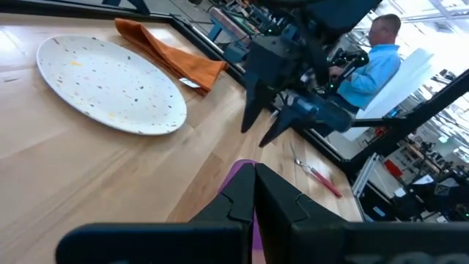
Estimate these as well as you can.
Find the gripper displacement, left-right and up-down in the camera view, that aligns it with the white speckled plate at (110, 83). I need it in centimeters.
left: 18.5 cm, up: 0.9 cm
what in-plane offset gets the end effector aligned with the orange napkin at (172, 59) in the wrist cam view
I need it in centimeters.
left: 14.2 cm, up: 3.3 cm
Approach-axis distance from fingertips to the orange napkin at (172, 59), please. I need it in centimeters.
approximately 41.1 cm
